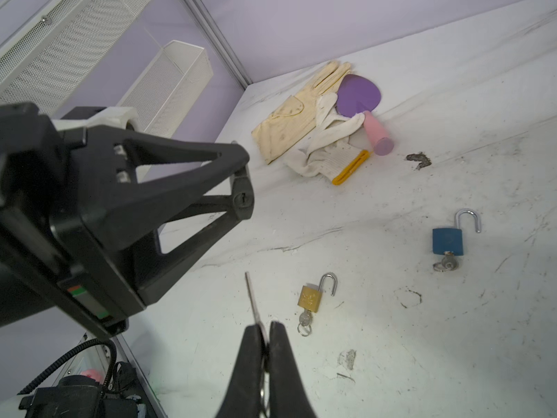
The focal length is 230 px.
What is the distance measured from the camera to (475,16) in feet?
1.291

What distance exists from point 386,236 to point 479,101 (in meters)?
0.208

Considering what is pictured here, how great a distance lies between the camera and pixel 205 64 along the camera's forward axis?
1.675 ft

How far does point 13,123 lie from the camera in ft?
0.262

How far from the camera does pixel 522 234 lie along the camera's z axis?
0.237 meters

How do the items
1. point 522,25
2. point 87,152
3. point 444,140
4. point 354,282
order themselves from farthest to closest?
1. point 522,25
2. point 444,140
3. point 354,282
4. point 87,152

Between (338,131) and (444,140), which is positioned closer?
(444,140)

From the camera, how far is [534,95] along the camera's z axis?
0.952 feet

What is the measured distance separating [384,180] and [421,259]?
111 mm

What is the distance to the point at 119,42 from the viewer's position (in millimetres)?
490

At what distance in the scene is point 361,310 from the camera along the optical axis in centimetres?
27.3

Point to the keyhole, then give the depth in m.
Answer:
[243,199], 0.137 m

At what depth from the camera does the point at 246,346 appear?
0.263 ft

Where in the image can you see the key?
(252,296)

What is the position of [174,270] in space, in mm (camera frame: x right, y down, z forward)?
(-56, 31, 122)

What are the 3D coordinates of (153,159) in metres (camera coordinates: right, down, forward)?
(-0.069, -0.026, 0.124)

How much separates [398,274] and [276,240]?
0.573ft

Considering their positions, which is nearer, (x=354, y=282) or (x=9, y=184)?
(x=9, y=184)

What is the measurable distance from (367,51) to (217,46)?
435 millimetres
